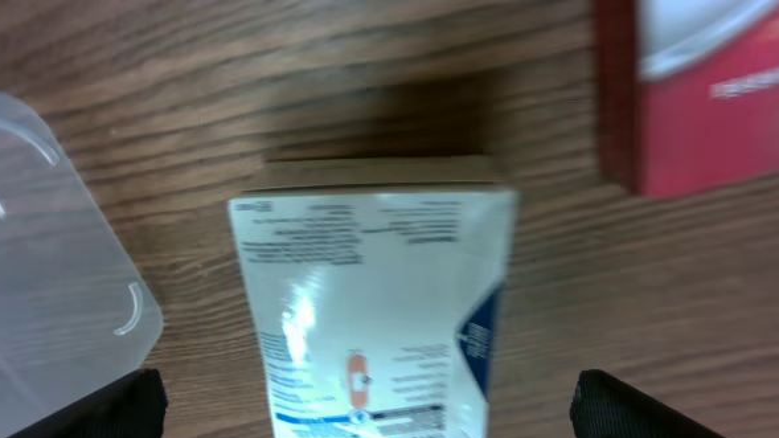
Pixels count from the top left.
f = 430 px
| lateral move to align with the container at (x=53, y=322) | left by 142 millimeters |
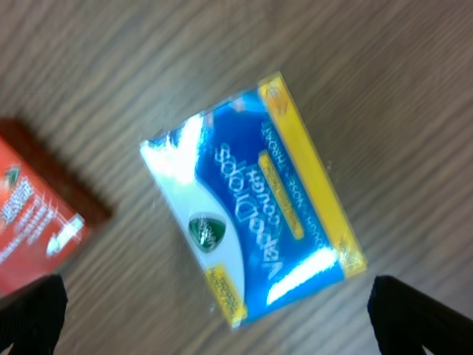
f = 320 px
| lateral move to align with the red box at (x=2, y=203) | left by 115 millimeters |
